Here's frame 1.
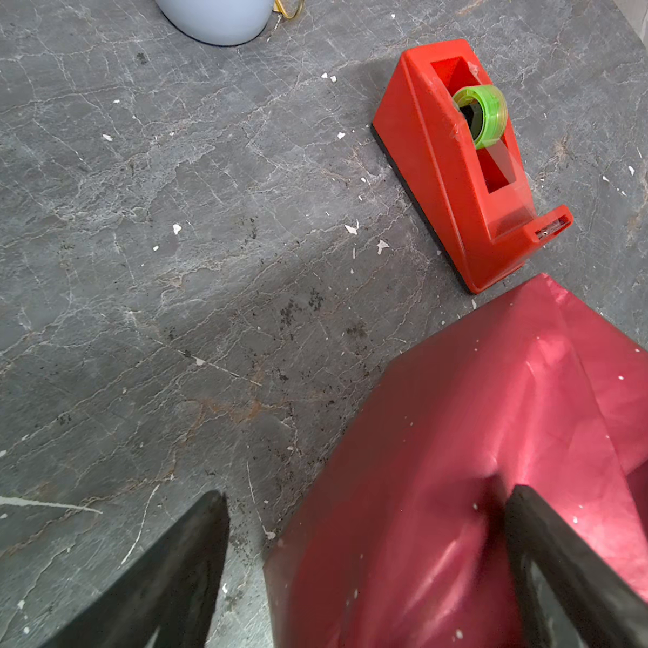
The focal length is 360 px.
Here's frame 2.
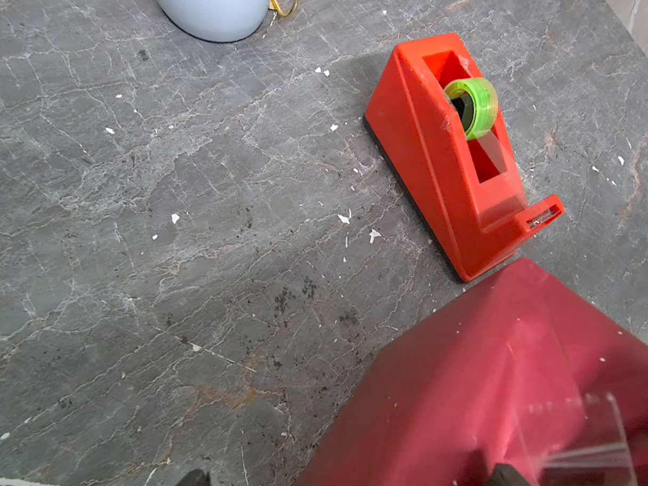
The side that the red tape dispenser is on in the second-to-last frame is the right.
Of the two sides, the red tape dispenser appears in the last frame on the right.
